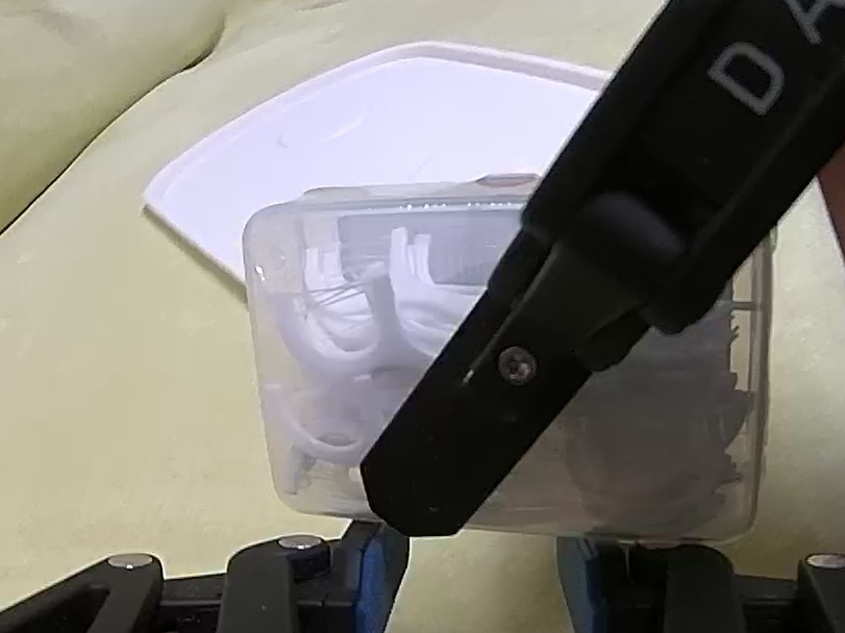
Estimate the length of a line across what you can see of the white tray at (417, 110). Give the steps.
True size ≈ 27.7 cm
Edge pixels: (160, 220), (584, 67)
Apparent size = √((584 - 160)² + (220 - 67)²) = 451 px
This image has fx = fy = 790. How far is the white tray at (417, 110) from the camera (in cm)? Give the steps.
Distance from the camera = focal length · true size / apparent size = 790 · 27.7 / 451 = 48.5 cm
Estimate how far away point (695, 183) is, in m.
0.067
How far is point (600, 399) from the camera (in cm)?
10.0
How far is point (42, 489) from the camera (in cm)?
30.0
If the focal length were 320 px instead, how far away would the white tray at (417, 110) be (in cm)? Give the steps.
Distance from the camera = focal length · true size / apparent size = 320 · 27.7 / 451 = 19.7 cm
